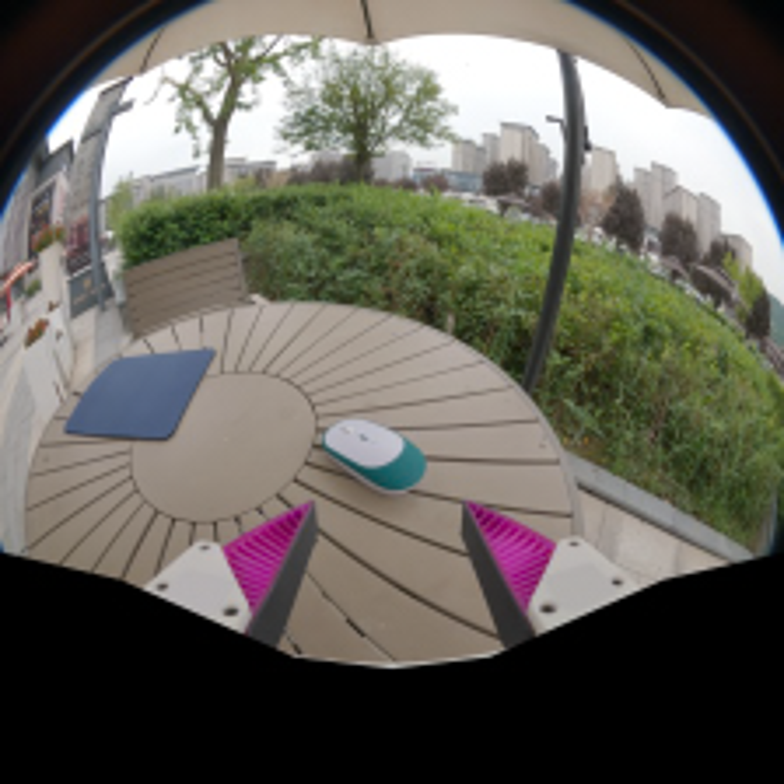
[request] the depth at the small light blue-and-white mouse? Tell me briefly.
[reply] Maybe 26.2 cm.
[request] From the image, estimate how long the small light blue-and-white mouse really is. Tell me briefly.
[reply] About 10.3 cm.
